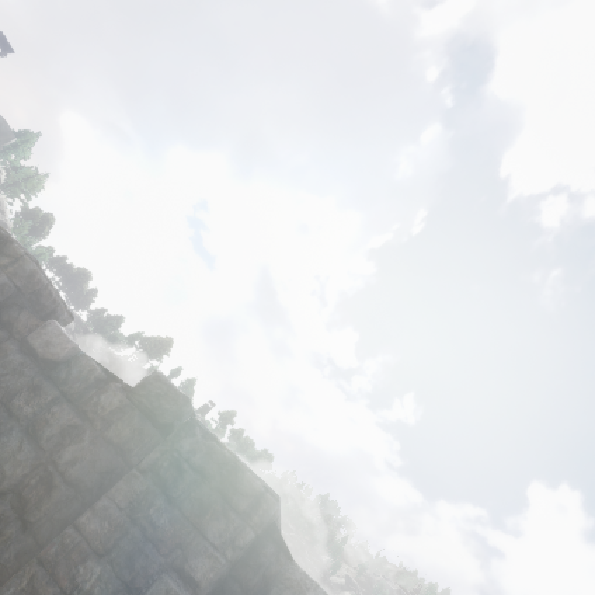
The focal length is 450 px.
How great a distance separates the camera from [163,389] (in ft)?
17.5

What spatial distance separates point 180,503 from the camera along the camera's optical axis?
167 inches

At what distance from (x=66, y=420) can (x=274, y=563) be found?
272cm

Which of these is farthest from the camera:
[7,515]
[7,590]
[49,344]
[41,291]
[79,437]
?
[41,291]

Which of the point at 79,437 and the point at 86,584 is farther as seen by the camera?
the point at 79,437

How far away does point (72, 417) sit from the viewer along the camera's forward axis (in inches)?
205

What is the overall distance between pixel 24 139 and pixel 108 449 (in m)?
93.2

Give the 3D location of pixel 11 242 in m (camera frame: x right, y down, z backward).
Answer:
(-3.54, -0.66, -6.27)

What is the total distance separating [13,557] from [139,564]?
1299mm

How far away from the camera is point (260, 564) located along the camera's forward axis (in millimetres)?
4243

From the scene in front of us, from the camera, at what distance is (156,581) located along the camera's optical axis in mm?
3827

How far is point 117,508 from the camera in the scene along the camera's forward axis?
166 inches

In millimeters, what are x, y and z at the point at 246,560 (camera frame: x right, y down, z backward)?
(-468, 2535, -4268)

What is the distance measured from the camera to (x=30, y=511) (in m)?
4.60

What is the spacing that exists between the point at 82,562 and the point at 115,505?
47cm

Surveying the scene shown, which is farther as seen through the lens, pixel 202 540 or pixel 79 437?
pixel 79 437

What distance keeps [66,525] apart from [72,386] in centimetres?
152

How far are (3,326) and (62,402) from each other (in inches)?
54.5

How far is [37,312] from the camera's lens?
6.51 m

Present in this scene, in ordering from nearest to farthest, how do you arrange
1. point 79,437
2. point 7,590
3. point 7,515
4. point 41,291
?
point 7,590 < point 7,515 < point 79,437 < point 41,291

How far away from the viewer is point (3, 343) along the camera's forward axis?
5.80 metres

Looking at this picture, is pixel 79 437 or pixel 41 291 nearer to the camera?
pixel 79 437

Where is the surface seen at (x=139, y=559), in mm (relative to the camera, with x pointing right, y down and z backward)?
(-1329, 2267, -3957)
